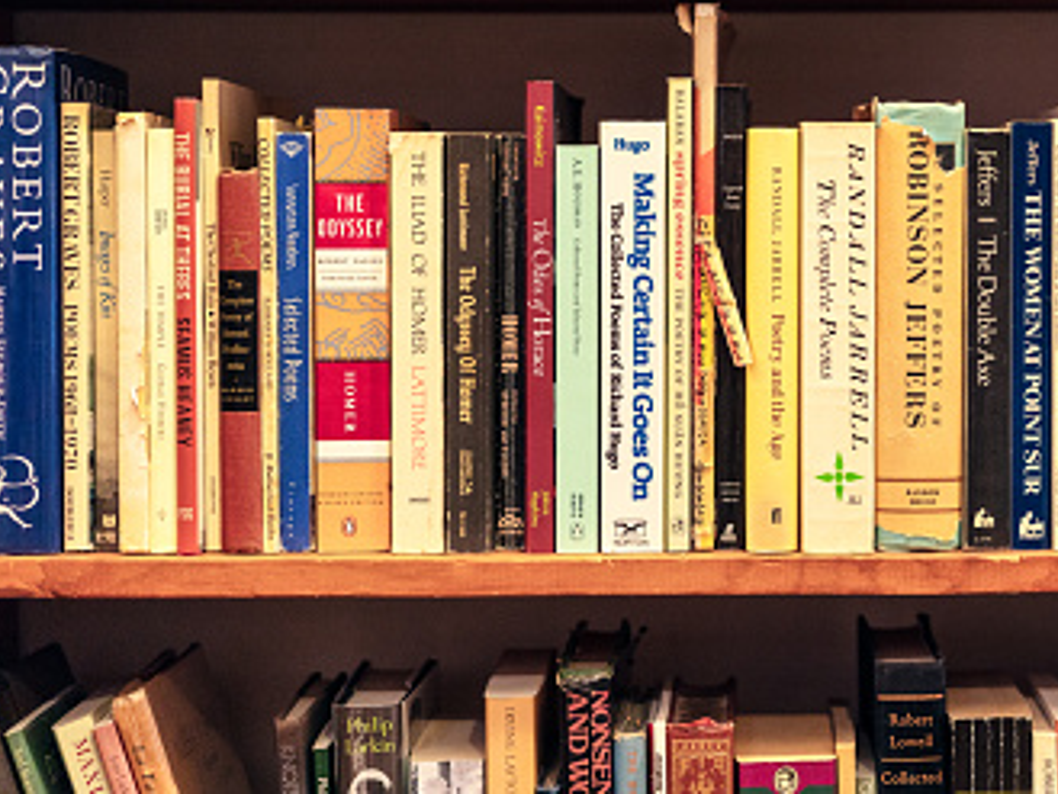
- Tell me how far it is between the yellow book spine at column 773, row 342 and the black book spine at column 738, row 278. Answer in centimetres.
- 3.6 centimeters
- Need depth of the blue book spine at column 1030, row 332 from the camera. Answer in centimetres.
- 105.5 centimeters
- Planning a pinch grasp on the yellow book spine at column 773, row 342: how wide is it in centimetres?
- 2.2 centimeters
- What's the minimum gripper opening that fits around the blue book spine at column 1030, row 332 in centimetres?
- 1.7 centimeters
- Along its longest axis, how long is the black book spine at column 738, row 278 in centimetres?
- 22.6 centimeters
